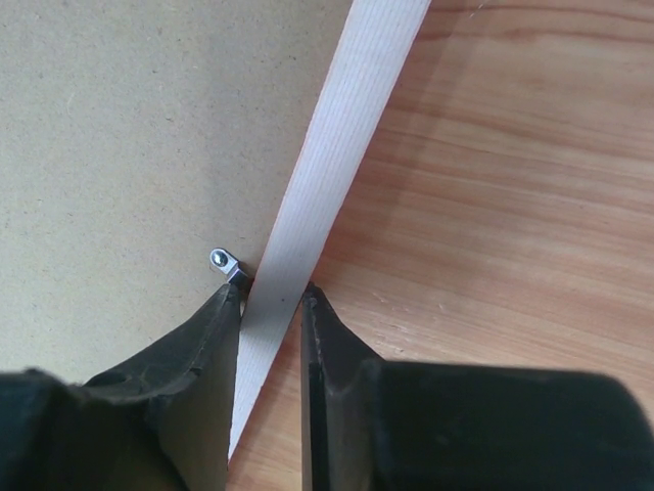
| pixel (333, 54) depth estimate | 114mm |
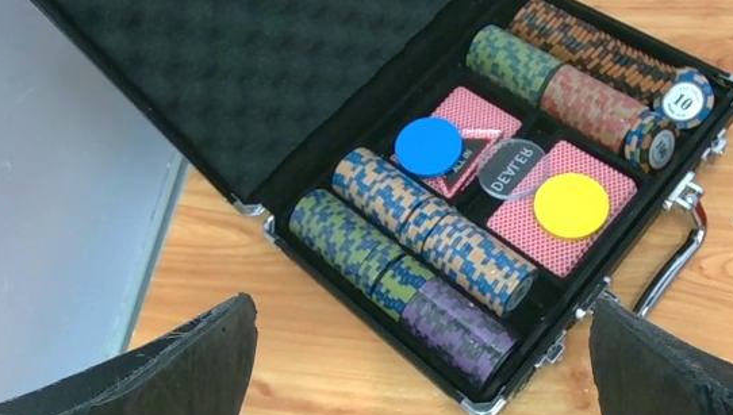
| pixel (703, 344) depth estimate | 345mm |
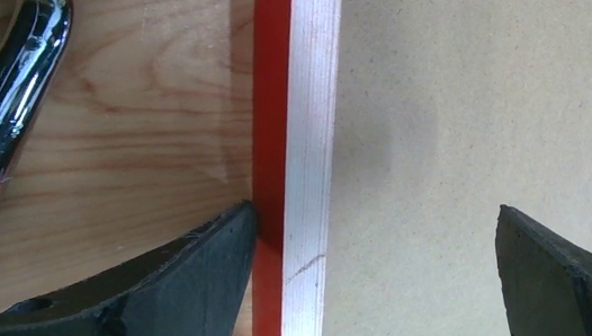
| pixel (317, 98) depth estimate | 135mm |
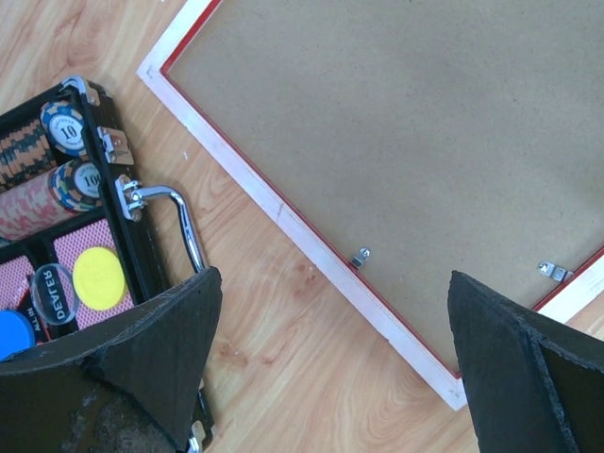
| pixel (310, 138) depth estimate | 297mm |
